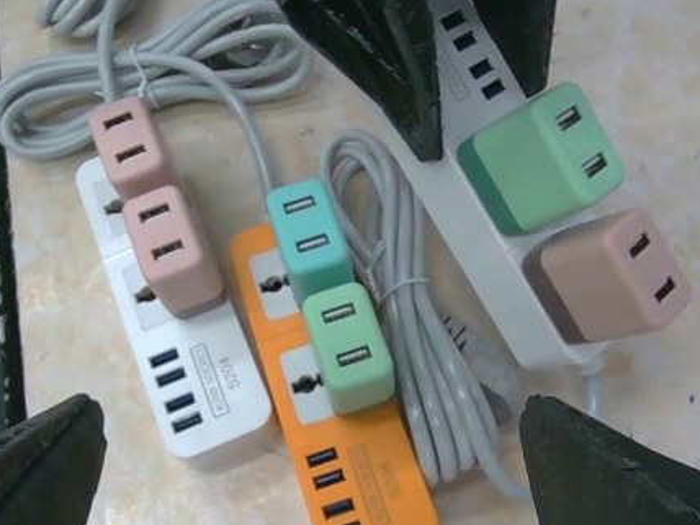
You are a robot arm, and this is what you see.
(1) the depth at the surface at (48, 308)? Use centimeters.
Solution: Depth: 35.3 centimeters.
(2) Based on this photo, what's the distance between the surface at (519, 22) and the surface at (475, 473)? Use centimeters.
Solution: That's roughly 18.8 centimeters.
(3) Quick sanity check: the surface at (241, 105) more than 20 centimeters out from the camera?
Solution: yes
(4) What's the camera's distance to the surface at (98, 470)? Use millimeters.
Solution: It's roughly 147 millimeters from the lens.
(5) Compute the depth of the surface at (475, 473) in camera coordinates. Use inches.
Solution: Roughly 12.2 inches.
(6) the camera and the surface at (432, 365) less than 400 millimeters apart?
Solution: yes
